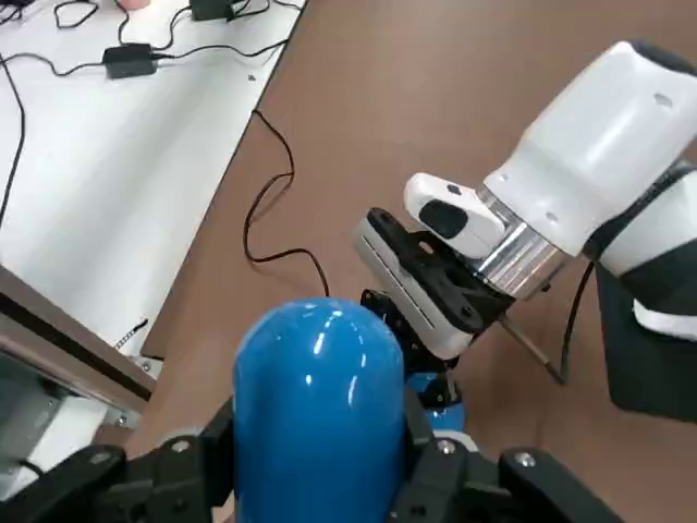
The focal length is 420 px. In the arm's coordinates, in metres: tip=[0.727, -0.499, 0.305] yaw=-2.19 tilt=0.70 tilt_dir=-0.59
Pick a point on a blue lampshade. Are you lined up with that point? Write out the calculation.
Blue lampshade: pixel (316, 410)
Spot straight below the gripper: (328, 404)
Gap right in the image ≈ 0.002 m
Gap up in the image ≈ -0.015 m
Image right, in the arm's axes = (cos(yaw), sin(yaw)) = (cos(-2.19), sin(-2.19)) = (-0.580, -0.814)
Image up, in the arm's axes = (-sin(yaw), cos(yaw)) = (0.814, -0.580)
Move = gap right × image right + gap up × image up = 0.002 × (-0.580, -0.814) + (-0.015) × (0.814, -0.580) = (-0.013, 0.007) m
Goal = tip + move = (0.727, -0.499) + (-0.013, 0.007) = (0.714, -0.492) m
Length of the move = √((-0.013)² + 0.007²) = 0.015 m
Lined up (within 0.02 m)? 0.015 < 0.02, so yes
